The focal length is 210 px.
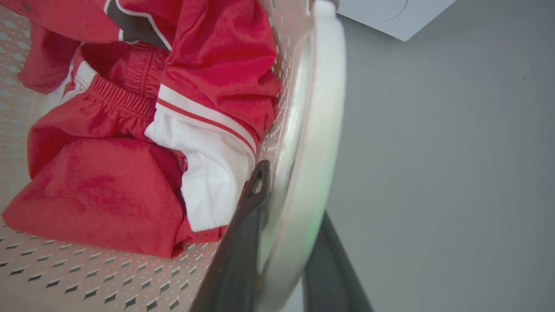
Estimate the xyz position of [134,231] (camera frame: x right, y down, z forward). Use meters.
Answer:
(-0.116, 0.063, 0.172)

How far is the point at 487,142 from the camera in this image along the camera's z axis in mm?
470

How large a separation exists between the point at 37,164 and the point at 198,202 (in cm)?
14.8

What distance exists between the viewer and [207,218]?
6.52 inches

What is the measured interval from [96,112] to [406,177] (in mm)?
519

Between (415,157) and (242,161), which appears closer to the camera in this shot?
(242,161)

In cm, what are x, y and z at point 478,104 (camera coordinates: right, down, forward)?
(46.9, -11.6, 47.8)

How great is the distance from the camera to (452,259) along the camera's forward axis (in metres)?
0.438

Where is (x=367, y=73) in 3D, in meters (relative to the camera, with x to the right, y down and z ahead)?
(0.204, -0.179, 0.473)

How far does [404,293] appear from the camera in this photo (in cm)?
42.5

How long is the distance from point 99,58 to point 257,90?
0.544ft

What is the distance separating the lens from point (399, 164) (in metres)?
0.455

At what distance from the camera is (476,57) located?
49.0cm

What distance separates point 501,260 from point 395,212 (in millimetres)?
278

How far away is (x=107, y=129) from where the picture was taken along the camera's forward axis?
18.9 cm

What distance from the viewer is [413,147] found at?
18.13 inches

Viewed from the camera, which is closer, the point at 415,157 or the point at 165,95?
the point at 165,95

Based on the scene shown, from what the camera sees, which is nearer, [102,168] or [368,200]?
[102,168]

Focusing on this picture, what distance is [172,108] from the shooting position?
163 millimetres

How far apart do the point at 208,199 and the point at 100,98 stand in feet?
0.450

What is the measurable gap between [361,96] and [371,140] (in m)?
0.098
